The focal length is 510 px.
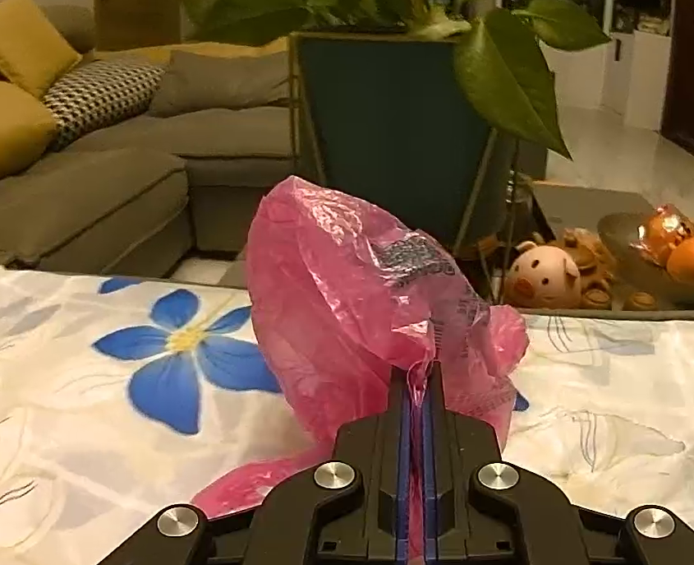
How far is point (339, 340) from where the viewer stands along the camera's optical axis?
118mm

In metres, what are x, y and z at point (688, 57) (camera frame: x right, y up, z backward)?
(2.595, 1.736, -2.916)

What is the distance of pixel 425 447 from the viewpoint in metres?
0.091

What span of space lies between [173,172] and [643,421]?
1.233 meters

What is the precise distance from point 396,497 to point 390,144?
10.60 inches

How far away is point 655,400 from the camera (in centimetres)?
20.1

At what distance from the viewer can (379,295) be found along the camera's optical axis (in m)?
0.116

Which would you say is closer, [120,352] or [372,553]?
[372,553]

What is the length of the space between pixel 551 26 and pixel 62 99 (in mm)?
1566

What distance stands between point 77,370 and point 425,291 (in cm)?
18.9

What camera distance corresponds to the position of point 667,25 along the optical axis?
3.145 meters

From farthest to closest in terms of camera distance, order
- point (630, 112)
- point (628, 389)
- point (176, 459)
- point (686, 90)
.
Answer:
point (630, 112)
point (686, 90)
point (628, 389)
point (176, 459)

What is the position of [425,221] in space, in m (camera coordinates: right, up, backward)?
(0.054, 0.043, -0.346)

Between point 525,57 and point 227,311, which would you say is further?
point 227,311

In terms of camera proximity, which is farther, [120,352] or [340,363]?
[120,352]

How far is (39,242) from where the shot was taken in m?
0.809

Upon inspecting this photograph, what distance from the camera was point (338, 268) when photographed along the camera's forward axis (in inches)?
4.74

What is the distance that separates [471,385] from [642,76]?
173.10 inches

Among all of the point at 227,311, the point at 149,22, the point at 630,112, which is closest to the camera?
the point at 227,311

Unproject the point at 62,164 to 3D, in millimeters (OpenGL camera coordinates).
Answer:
(-782, 300, -1172)

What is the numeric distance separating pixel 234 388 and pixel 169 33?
3.254 meters

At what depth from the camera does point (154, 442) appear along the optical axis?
7.49 inches

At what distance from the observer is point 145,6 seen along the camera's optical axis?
2.498 meters
